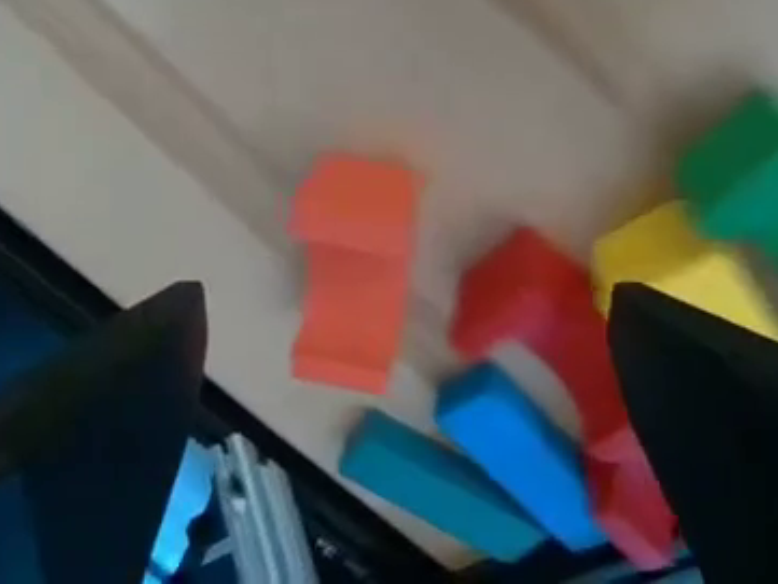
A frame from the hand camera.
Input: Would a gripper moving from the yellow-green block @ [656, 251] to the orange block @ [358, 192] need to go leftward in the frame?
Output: Yes.
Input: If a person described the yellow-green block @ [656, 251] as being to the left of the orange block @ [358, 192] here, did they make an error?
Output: Yes.
